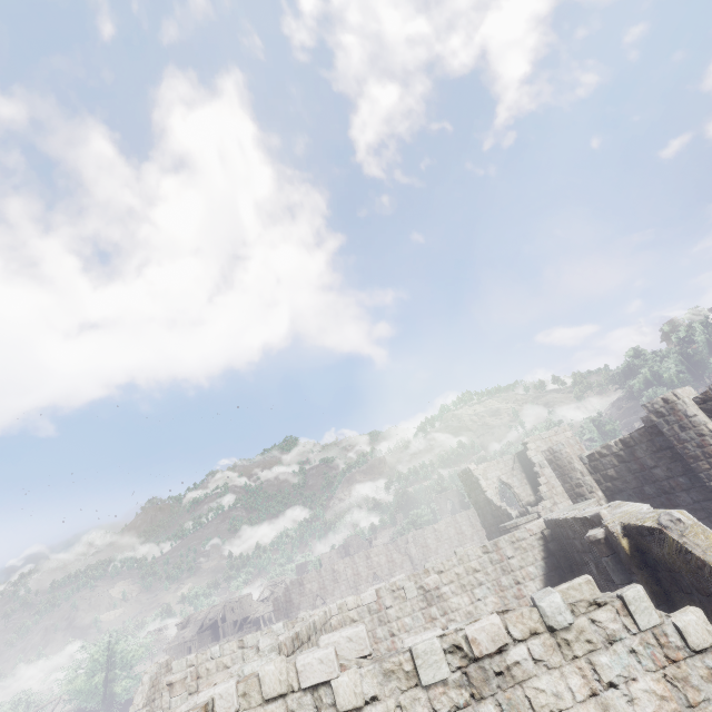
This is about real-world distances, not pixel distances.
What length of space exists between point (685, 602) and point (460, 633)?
6.58 metres

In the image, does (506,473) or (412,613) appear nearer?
(412,613)

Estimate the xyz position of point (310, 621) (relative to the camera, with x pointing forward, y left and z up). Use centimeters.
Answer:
(1101, 139, -820)

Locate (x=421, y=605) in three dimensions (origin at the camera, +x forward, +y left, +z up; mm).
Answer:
(13305, -2432, -9334)

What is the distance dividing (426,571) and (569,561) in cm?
515

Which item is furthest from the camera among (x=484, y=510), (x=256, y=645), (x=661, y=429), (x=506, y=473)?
(x=506, y=473)

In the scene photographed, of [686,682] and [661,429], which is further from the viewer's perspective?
[661,429]

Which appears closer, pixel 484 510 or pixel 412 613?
pixel 412 613

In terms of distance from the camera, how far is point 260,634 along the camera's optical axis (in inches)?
534

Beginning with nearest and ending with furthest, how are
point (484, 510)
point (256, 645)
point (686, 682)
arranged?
point (686, 682)
point (256, 645)
point (484, 510)

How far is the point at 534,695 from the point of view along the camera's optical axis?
4902 mm

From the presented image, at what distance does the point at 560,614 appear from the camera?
520 centimetres

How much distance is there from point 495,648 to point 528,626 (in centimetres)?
60

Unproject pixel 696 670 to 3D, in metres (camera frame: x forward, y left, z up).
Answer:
(4.81, -4.61, -4.25)

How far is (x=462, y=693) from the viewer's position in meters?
5.00

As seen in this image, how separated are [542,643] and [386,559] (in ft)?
160

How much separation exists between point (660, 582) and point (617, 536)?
1.15 metres

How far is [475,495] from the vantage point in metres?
25.7

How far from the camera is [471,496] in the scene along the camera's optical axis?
86.0ft

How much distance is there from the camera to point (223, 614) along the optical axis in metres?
60.9

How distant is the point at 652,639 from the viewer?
5.02 meters

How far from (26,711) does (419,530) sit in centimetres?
7355

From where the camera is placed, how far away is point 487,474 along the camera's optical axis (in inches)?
1081
